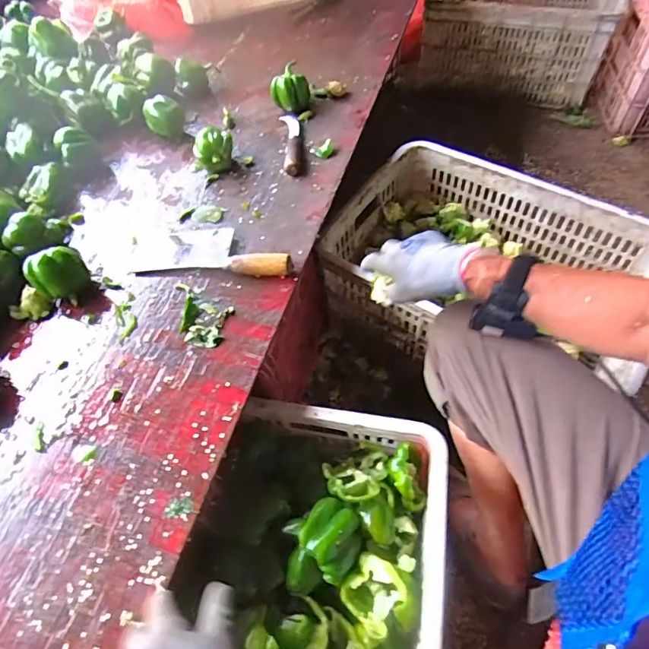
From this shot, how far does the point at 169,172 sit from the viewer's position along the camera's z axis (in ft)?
2.668

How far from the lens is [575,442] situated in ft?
1.628

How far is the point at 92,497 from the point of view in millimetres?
521

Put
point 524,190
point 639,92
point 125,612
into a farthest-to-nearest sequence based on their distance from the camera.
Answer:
point 639,92
point 524,190
point 125,612

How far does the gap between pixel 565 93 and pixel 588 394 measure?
3.891ft

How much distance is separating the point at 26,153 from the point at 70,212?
4.92 inches

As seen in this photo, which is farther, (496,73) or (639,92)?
(496,73)

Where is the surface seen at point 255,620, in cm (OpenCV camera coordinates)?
(-7.8, 33.8, 52.3)

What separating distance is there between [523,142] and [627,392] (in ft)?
3.658

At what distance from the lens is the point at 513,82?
4.339 ft

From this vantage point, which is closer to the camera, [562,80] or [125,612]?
[125,612]

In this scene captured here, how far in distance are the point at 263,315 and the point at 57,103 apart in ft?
2.035

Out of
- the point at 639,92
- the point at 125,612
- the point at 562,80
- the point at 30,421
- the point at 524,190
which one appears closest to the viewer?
the point at 125,612

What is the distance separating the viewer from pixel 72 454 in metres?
0.550

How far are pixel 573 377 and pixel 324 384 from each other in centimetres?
55.1

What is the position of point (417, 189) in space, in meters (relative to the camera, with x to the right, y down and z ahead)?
(0.198, -0.287, 0.975)

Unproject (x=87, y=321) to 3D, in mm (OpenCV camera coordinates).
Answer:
(-338, -5, 654)

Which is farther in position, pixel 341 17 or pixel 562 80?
pixel 562 80

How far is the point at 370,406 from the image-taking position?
99.6 centimetres

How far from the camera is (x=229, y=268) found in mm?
666

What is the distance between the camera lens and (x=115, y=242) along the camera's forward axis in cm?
73.4

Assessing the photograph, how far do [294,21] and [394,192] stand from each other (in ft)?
1.722

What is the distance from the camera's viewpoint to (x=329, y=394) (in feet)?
3.202
